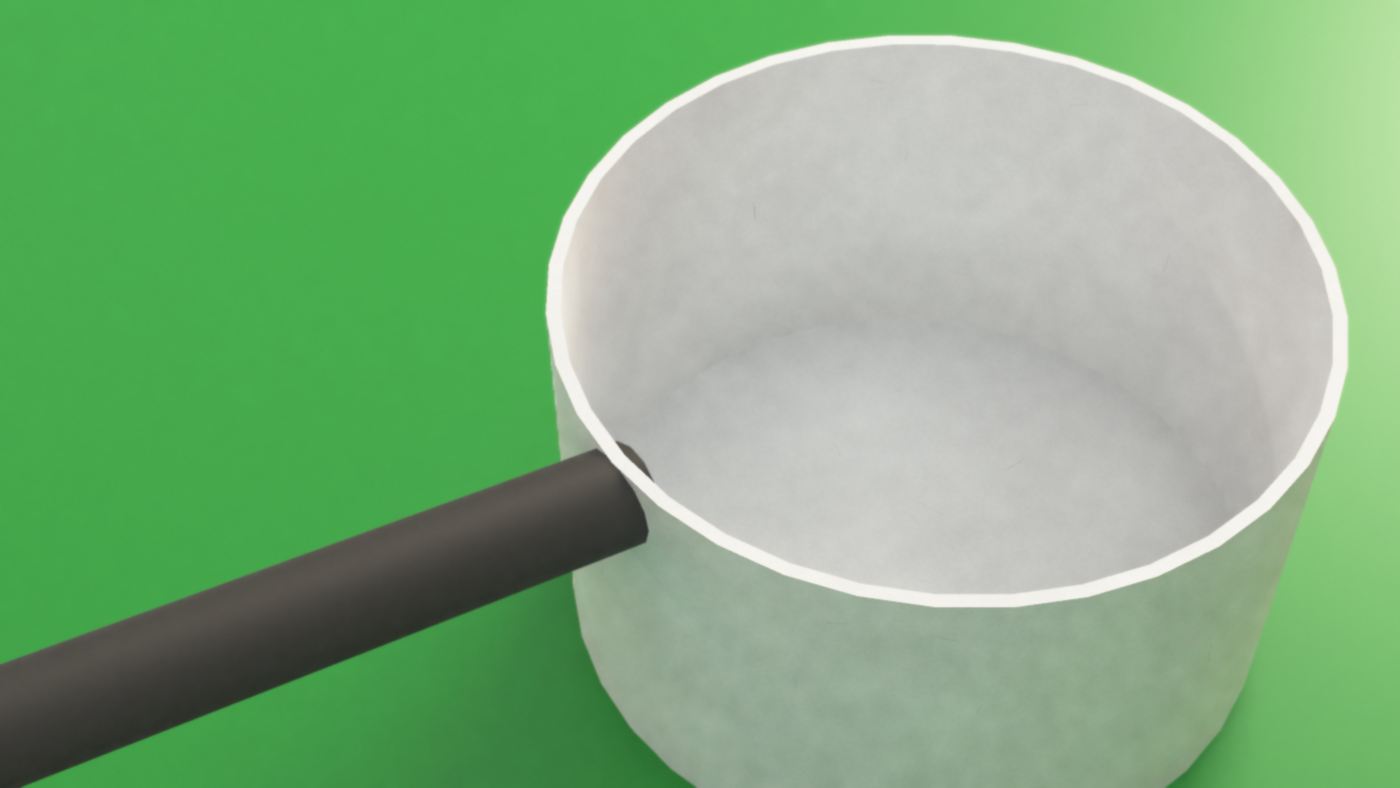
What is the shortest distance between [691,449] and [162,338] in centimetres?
14.5

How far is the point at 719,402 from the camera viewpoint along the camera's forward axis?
0.619 m

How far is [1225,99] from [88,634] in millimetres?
398

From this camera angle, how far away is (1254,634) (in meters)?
0.534

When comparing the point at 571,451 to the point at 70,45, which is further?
the point at 70,45

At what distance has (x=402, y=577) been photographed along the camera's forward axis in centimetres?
45.7

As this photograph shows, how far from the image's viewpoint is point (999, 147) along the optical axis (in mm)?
593

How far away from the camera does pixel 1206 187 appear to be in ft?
1.846

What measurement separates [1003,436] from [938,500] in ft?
0.090

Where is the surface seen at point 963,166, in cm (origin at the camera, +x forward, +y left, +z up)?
(59.9, -6.5, 5.6)

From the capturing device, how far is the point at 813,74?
57.5cm

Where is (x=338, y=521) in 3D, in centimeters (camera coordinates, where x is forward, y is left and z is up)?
(59.8, 8.9, -3.1)

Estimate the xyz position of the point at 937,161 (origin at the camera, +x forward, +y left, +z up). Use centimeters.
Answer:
(60.0, -5.9, 5.7)

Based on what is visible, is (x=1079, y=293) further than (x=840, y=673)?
Yes

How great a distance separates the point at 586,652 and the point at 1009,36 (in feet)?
0.840

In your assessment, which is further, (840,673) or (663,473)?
(663,473)

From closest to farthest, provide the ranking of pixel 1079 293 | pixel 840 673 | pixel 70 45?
pixel 840 673
pixel 1079 293
pixel 70 45

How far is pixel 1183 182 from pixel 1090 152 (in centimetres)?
2.6

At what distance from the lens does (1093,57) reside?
2.355ft

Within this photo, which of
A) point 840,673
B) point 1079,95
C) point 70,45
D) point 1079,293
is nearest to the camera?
point 840,673

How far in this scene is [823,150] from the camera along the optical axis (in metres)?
0.593

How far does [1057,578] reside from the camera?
0.581 metres

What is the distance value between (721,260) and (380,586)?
17.7cm
